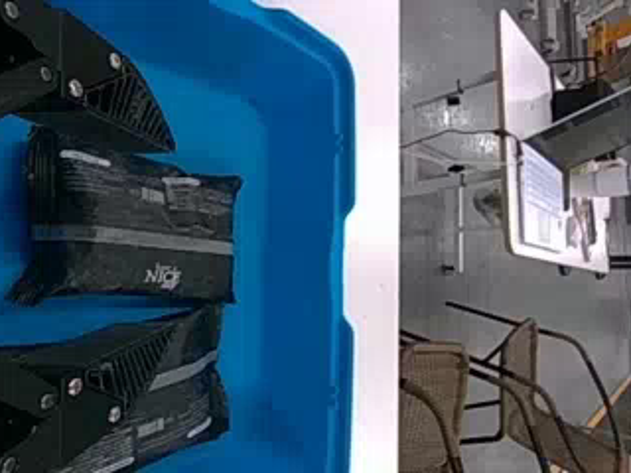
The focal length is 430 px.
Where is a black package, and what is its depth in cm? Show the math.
Position in the image: (133, 217)
Opposite edges: (29, 215), (230, 243)
Size in pixels = √((230 − 29)² + (243 − 215)²) = 203 px
True size ≈ 11.2 cm
Depth = focal length × true size ÷ size in pixels = 430 × 11.2 ÷ 203 = 23.7 cm
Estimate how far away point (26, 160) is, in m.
0.211
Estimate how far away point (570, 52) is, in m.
4.418
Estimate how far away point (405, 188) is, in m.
1.240
